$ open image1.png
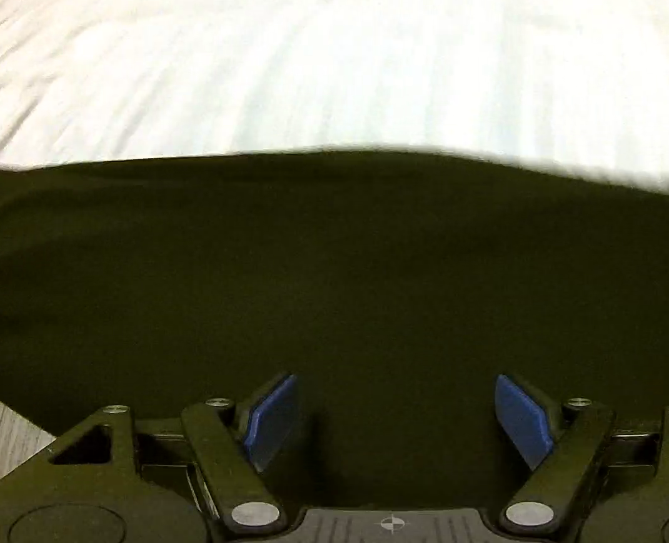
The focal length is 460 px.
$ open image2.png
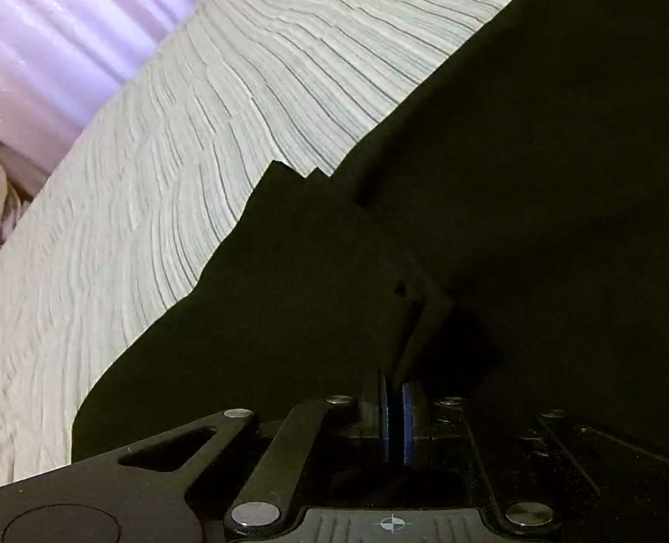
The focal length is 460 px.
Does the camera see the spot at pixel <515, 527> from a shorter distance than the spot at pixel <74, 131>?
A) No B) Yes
B
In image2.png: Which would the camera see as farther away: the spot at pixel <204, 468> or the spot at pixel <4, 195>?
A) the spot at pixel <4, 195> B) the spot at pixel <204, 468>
A
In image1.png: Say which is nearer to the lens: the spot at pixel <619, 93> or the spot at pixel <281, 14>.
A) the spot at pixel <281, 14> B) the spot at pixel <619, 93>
B
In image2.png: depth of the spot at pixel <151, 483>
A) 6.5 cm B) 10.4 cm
A
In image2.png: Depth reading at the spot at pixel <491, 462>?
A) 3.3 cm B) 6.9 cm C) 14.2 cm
B
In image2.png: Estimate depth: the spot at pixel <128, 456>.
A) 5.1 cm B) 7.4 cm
B
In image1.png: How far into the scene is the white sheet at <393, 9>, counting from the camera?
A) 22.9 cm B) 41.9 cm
B
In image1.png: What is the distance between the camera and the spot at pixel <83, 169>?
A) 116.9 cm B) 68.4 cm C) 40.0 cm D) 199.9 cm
C
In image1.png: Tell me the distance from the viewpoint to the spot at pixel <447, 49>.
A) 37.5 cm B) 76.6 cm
A
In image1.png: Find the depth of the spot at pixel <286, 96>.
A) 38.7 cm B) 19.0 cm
A
